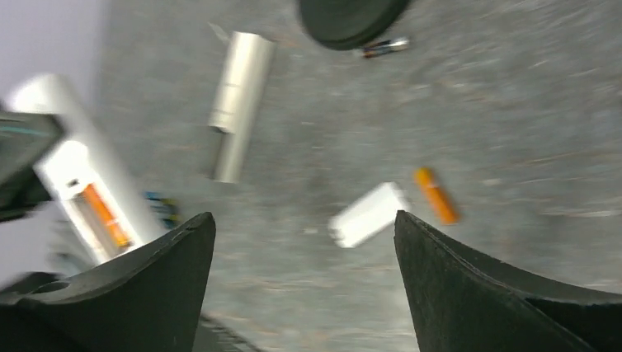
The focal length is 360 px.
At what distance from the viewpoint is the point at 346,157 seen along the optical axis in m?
0.296

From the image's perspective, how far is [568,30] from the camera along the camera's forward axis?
0.211 m

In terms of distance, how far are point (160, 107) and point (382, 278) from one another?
0.377 meters

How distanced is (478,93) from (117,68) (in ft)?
1.826

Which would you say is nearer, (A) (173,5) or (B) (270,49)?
(B) (270,49)

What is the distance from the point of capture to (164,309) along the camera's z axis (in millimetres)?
96

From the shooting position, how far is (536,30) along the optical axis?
0.725 ft

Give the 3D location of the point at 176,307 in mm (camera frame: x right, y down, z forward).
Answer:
(-40, 39, 105)

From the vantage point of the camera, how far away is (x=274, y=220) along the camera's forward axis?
338 millimetres

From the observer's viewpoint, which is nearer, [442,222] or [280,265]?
[442,222]

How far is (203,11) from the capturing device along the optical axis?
1.447 feet

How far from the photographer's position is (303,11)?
0.318 meters

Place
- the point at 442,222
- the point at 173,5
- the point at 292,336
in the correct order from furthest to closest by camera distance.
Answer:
the point at 173,5 > the point at 292,336 > the point at 442,222

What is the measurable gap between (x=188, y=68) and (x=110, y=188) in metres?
0.289

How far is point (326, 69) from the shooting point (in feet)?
1.039

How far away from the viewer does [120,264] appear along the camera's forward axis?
9.0cm

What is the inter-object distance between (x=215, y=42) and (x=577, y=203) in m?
0.384

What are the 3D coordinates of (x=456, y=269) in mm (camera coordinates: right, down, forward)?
(36, 23, 87)

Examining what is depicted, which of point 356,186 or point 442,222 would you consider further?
point 356,186

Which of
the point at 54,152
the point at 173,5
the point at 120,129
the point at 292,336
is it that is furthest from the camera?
the point at 120,129

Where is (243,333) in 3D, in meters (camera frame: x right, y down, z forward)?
(-0.066, 0.156, 0.349)

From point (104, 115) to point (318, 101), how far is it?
44.7 cm

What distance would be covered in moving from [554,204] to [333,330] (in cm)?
18.3
